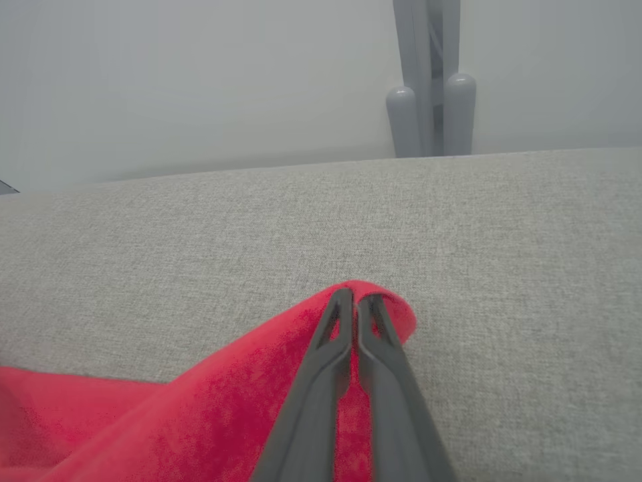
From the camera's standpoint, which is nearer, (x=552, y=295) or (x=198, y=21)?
(x=552, y=295)

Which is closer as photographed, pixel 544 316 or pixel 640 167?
pixel 544 316

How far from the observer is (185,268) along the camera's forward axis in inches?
7.56

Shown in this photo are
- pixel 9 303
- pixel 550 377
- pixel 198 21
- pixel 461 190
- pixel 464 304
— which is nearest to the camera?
pixel 550 377

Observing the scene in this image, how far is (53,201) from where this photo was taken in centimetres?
29.6

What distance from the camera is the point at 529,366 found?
4.32 inches

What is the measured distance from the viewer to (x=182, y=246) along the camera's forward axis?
204 millimetres

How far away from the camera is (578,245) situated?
0.430 ft

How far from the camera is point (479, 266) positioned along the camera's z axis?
0.454 feet

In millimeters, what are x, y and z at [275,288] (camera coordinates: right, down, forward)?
(-22, 24, 163)

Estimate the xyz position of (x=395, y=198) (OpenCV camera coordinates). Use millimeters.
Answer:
(41, -23, 179)

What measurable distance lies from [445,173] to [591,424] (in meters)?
0.133

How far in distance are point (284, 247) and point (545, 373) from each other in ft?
0.428

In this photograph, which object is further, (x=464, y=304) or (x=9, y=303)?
(x=9, y=303)

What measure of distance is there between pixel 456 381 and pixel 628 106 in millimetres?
444

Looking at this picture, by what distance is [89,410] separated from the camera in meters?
0.137

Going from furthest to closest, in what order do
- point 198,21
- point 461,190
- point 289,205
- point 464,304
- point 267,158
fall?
point 267,158 → point 198,21 → point 289,205 → point 461,190 → point 464,304

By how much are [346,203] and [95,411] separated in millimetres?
150

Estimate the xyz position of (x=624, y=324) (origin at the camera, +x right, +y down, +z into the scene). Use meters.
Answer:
(0.113, 0.031, 0.108)

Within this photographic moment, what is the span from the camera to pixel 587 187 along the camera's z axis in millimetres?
148

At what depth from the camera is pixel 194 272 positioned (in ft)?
0.615

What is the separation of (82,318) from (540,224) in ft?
0.807

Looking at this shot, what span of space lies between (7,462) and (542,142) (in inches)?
22.00
